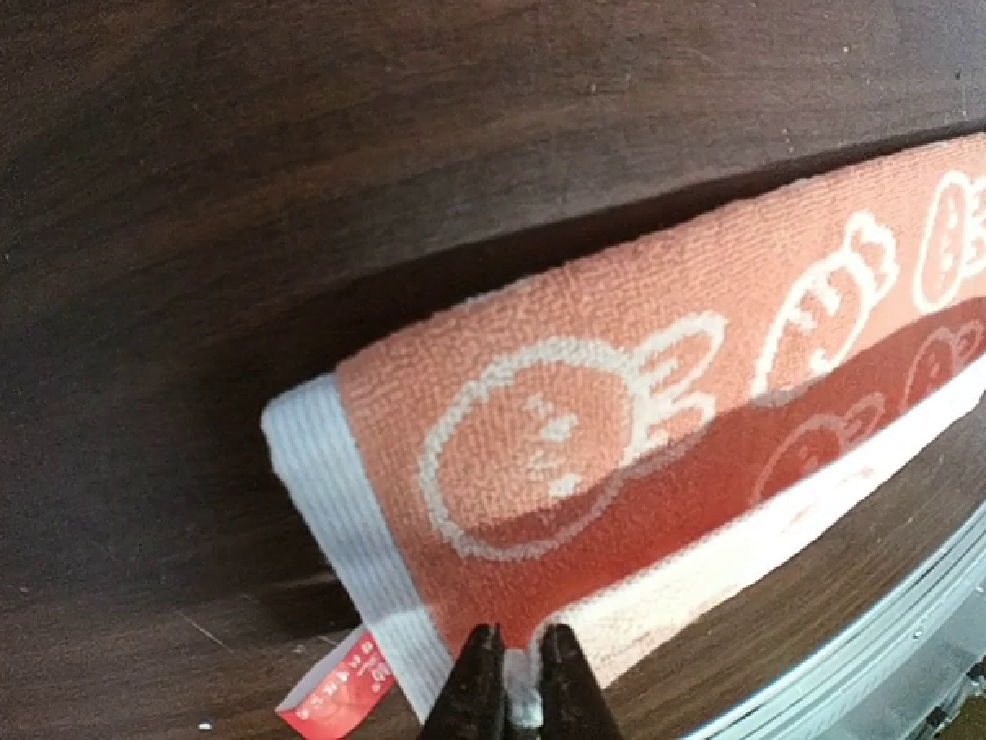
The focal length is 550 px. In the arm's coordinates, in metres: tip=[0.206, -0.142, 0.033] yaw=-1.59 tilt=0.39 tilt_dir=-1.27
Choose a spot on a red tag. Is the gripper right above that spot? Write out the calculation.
Red tag: pixel (344, 687)
Spot straight below the gripper: (483, 579)
Gap right in the picture: about -0.036 m
Gap up in the picture: about -0.032 m
Picture right, in the arm's axes = (cos(yaw), sin(yaw)) = (cos(-1.59), sin(-1.59)) = (-0.019, -1.000)
Picture up, in the arm's axes = (-sin(yaw), cos(yaw)) = (1.000, -0.019)
Move = gap right * picture right + gap up * picture up = -0.036 * (-0.019, -1.000) + (-0.032) * (1.000, -0.019) = (-0.031, 0.037) m
Goal = tip + move = (0.206, -0.142) + (-0.031, 0.037) = (0.175, -0.105) m
Distance to move = sqrt((-0.031)^2 + 0.037^2) = 0.048 m
Lined up (within 0.02 m)? 0.048 >= 0.02, so no
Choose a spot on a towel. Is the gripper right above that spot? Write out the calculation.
Towel: pixel (594, 447)
Spot straight below the gripper: (483, 579)
Gap right in the picture: about 0.024 m
Gap up in the picture: about 0.028 m
Picture right, in the arm's axes = (cos(yaw), sin(yaw)) = (cos(-1.59), sin(-1.59)) = (-0.019, -1.000)
Picture up, in the arm's axes = (-sin(yaw), cos(yaw)) = (1.000, -0.019)
Move = gap right * picture right + gap up * picture up = 0.024 * (-0.019, -1.000) + 0.028 * (1.000, -0.019) = (0.028, -0.025) m
Goal = tip + move = (0.206, -0.142) + (0.028, -0.025) = (0.234, -0.167) m
Distance to move = sqrt(0.028^2 + (-0.025)^2) = 0.038 m
Lined up (within 0.02 m)? 0.038 >= 0.02, so no
